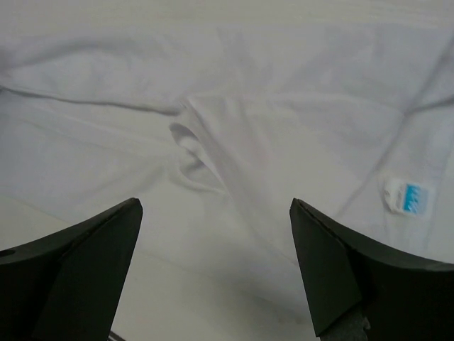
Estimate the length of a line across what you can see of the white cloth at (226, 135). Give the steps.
Actual size ≈ 24.5 cm
Edges: (226, 26), (227, 281)
Apparent size = sqrt((227 - 226)^2 + (281 - 26)^2) = 255 px
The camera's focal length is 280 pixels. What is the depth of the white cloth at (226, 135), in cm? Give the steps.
Depth = focal length * actual size / apparent size = 280 * 24.5 / 255 = 26.9 cm
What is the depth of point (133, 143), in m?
0.305
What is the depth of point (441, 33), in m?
0.206
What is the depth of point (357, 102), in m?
0.225
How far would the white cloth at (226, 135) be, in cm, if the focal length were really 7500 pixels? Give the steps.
Depth = focal length * actual size / apparent size = 7500 * 24.5 / 255 = 720.6 cm
